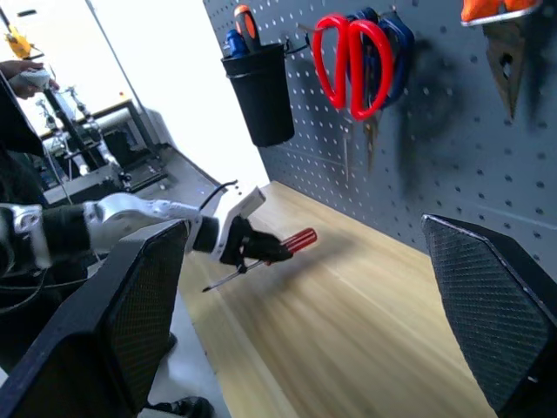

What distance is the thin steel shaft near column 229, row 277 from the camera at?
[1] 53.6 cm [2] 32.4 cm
1
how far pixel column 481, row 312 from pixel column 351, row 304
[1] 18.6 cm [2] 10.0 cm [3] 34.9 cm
3
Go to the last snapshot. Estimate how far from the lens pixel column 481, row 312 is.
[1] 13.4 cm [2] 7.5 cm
2
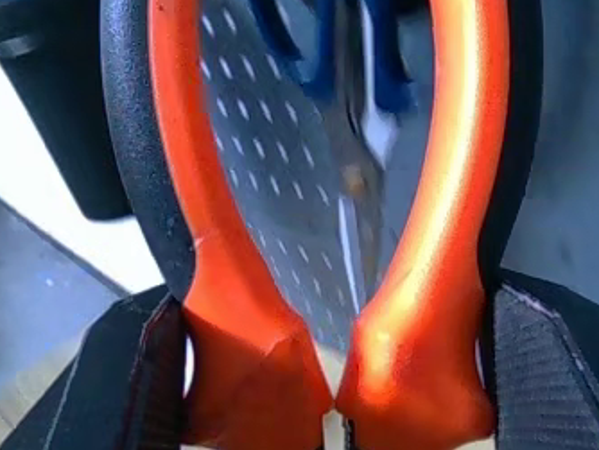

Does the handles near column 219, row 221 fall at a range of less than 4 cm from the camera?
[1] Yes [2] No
2
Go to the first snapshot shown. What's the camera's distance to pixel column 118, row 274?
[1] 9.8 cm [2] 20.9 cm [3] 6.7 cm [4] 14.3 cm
3
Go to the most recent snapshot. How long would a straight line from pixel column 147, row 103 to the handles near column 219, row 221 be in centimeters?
1.7 cm.
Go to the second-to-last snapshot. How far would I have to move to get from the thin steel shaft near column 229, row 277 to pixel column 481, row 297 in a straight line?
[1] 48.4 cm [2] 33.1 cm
1
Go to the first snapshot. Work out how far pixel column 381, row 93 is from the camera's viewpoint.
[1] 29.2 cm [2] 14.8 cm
1
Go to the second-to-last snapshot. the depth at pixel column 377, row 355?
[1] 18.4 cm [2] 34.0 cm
2
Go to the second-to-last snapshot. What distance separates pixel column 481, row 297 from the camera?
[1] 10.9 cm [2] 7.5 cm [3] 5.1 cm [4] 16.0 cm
2
